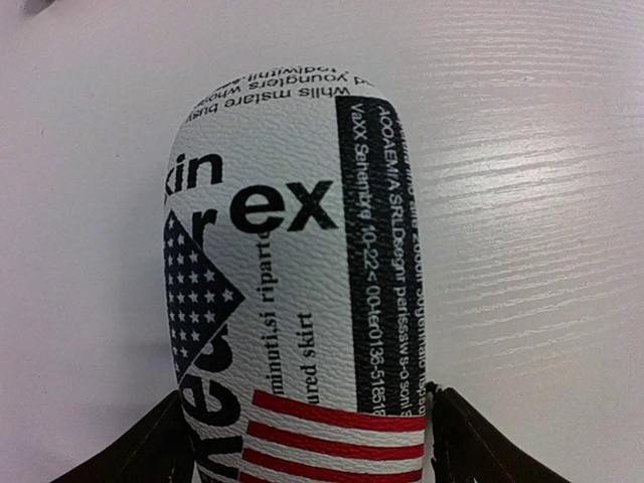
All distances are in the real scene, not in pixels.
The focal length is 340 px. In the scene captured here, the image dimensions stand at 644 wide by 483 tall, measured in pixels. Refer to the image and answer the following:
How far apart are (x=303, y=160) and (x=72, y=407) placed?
0.166 meters

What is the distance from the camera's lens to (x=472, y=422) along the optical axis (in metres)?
0.071

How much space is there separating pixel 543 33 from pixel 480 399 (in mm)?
130

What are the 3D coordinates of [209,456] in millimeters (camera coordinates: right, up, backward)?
(-25, -53, -69)

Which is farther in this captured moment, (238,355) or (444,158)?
(444,158)

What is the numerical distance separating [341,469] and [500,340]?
63 mm

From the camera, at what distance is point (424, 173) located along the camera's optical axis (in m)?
0.099

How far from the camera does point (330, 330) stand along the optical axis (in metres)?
0.065

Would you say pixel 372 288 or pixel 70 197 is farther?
pixel 70 197

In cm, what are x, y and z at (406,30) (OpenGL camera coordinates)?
(3.2, 7.1, -10.1)

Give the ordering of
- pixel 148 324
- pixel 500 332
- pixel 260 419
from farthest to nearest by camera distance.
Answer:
pixel 148 324 → pixel 500 332 → pixel 260 419

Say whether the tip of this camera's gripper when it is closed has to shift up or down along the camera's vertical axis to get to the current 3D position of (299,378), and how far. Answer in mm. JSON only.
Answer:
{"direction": "up", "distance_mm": 24}

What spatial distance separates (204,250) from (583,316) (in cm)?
11.6

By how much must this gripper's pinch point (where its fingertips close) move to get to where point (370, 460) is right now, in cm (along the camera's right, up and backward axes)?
(1.3, 0.4, 3.0)

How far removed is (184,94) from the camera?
0.383 feet

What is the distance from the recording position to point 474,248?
9.6 centimetres

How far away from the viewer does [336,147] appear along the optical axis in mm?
69

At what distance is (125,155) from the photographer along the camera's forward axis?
0.122 metres

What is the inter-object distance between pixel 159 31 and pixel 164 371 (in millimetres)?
141

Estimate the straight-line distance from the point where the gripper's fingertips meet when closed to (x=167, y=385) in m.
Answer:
0.060

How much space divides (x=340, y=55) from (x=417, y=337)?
91 mm

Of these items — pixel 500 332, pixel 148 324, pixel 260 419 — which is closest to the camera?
pixel 260 419

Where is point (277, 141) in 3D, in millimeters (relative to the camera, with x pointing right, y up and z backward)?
(-7, 20, -70)

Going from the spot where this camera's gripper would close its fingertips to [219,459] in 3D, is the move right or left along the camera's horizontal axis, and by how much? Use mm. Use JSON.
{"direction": "left", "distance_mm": 22}

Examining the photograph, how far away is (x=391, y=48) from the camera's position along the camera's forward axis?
0.334ft

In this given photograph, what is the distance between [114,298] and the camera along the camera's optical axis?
12.1 cm

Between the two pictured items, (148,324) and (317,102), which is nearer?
(317,102)
